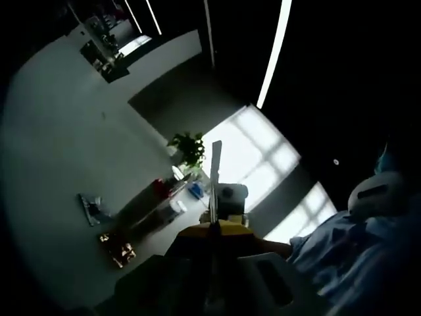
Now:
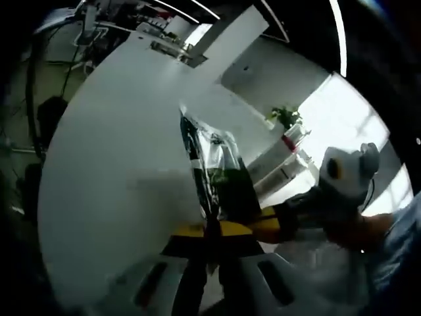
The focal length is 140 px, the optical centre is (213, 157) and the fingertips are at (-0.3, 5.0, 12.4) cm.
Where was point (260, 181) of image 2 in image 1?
[138, 223]
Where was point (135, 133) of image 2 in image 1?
out of view
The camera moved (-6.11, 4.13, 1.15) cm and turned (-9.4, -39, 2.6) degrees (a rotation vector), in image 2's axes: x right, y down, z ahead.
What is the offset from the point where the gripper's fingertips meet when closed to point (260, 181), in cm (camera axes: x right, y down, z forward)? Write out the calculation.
Match in image 1: (138, 223)
Lens distortion: too large to triangulate
Depth by eye ≈ 27.2 cm
Right of the camera ≈ 9.8 cm
Down from the camera ≈ 4.8 cm
From the fingertips = (right, down, depth) - fingertips = (9.8, 4.8, 27.2) - (-0.3, 5.0, 12.4) = (10.1, -0.2, 14.8) cm
Between the fingers? no
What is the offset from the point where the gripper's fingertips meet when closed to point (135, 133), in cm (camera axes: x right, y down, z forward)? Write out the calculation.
Match in image 1: out of view, so can't triangulate
Depth by eye ≈ 18.2 cm
Right of the camera ≈ -11.5 cm
Down from the camera ≈ -3.6 cm
From the fingertips = (right, down, depth) - fingertips = (-11.5, -3.6, 18.2) - (-0.3, 5.0, 12.4) = (-11.2, -8.6, 5.8) cm
Between the fingers? no
